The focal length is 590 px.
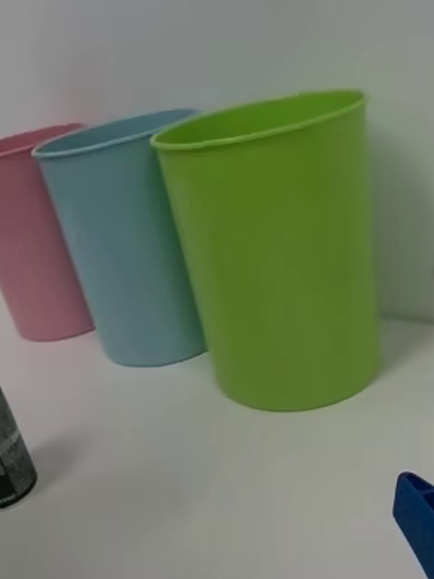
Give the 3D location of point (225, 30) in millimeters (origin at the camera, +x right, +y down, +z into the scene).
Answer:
(7, -239, 562)

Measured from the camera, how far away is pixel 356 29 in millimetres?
494

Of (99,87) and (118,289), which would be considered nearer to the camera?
(118,289)

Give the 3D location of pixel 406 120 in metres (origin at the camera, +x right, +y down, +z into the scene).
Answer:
(0.154, -0.137, 0.502)

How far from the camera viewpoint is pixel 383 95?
504 millimetres

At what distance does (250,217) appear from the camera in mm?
406

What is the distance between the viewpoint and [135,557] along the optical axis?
1.193 feet

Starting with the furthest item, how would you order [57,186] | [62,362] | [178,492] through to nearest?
1. [62,362]
2. [57,186]
3. [178,492]

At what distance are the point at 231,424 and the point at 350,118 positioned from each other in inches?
9.65

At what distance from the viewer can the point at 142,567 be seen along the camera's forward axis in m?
0.355

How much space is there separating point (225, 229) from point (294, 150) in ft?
0.234

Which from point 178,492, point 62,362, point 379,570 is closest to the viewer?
point 379,570

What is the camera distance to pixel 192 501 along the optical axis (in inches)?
15.80

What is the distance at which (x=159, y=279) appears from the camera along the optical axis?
0.550 metres

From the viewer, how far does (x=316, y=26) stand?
0.511 meters

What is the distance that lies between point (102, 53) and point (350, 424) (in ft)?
1.567

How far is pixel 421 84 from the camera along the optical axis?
0.484 m

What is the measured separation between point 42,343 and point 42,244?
125mm

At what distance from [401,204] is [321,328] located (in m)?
0.161

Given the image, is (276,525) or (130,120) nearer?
(276,525)

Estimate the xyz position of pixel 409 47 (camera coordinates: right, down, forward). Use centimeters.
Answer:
(14.7, -18.6, 47.7)

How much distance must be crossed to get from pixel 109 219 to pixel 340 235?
0.209m
